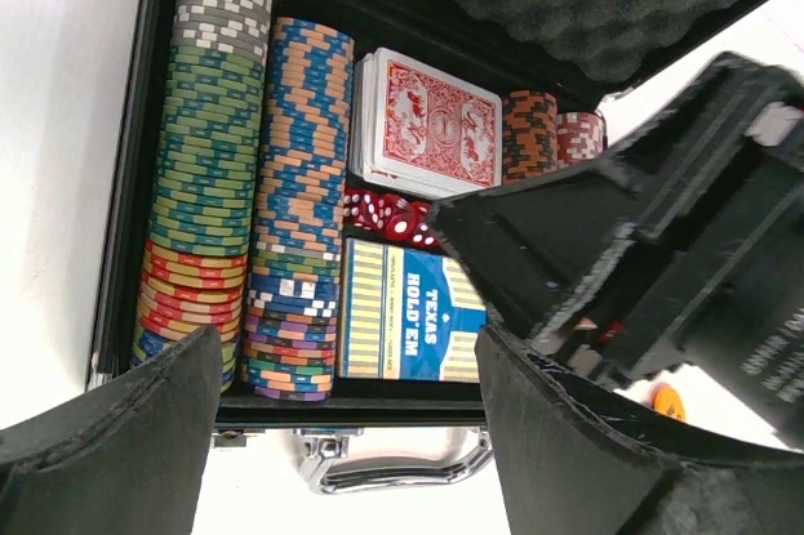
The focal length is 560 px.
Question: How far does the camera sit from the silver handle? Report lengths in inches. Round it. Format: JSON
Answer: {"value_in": 9}

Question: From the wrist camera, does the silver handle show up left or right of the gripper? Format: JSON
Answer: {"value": "left"}

